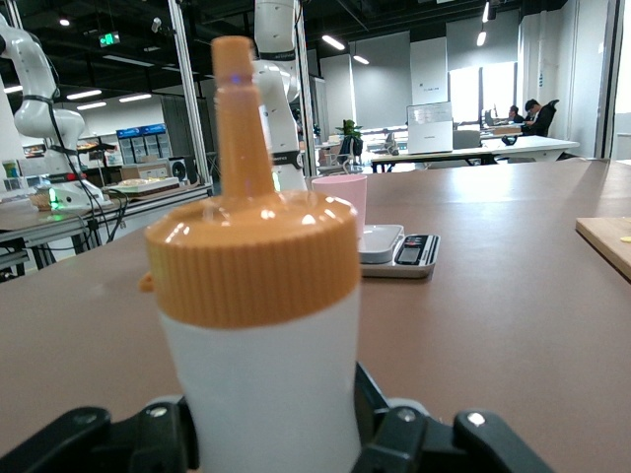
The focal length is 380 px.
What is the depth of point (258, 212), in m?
0.098
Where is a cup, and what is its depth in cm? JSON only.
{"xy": [345, 186], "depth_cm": 49.4}
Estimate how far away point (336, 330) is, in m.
0.105
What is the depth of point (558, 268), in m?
0.457
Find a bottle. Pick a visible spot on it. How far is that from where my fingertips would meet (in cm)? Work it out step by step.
Where the fingertips would meet: pixel (292, 377), depth: about 16.4 cm
Bottle: pixel (252, 280), depth: about 8.9 cm
Ahead = object depth - fingertip depth = 8.9 - 16.4 = -7.5 cm
Right of the fingertips: about -0.4 cm
Down from the fingertips: about -5.0 cm
Total distance = sqrt(ahead^2 + right^2 + down^2) = sqrt((-7.5)^2 + (-0.4)^2 + (-5.0)^2) = 9.0 cm
